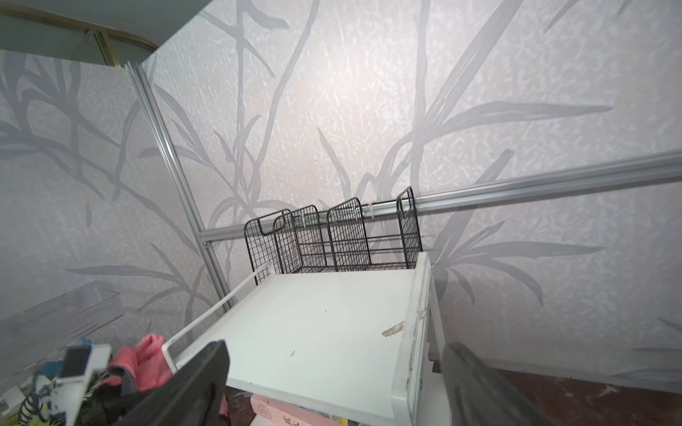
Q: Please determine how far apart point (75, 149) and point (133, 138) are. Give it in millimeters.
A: 140
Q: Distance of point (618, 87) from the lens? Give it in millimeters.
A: 368
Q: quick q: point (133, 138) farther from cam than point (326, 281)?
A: yes
